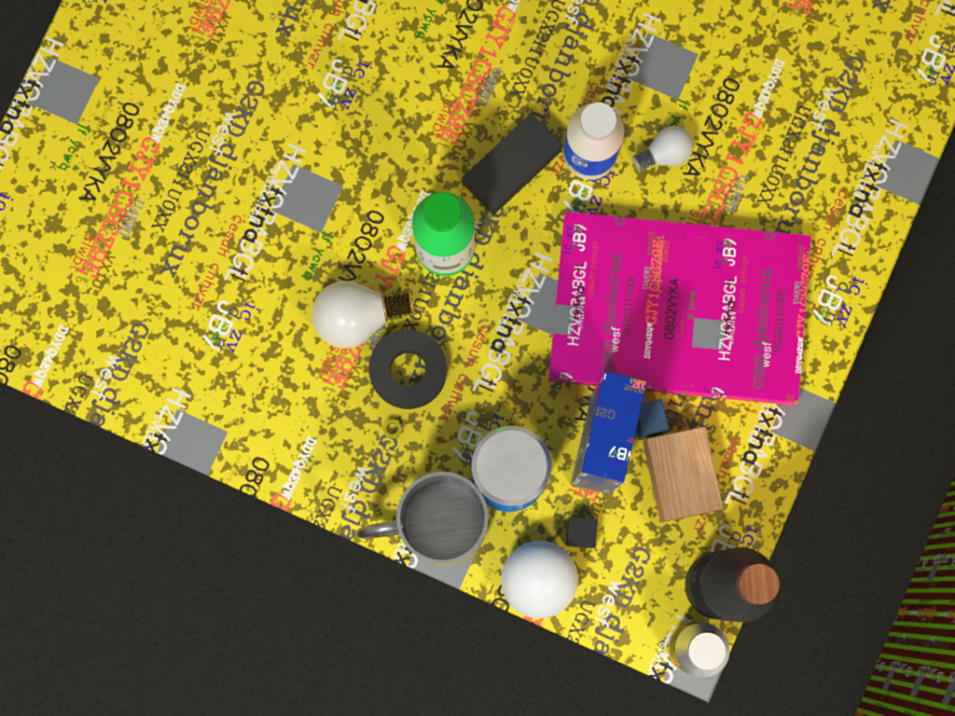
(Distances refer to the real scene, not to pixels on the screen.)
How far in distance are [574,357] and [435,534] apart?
0.653ft

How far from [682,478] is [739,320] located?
0.501 ft

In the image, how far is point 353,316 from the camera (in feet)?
5.112

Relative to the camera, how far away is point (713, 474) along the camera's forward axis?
1.557 meters

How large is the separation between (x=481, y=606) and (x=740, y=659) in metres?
0.364

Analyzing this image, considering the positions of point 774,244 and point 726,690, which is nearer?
point 774,244

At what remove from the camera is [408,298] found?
158.0 centimetres

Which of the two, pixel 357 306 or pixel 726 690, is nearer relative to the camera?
pixel 357 306

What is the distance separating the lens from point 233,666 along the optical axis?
8.092ft

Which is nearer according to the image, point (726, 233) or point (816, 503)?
point (726, 233)

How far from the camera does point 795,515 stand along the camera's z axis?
8.180 ft

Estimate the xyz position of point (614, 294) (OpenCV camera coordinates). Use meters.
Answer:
(0.121, -0.057, 1.596)

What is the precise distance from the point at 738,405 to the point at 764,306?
0.300ft

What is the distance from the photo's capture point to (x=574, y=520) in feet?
5.141

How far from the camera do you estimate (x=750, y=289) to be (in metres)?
1.596

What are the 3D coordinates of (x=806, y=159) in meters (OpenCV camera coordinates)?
(0.299, -0.180, 1.634)

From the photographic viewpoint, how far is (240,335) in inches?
63.52
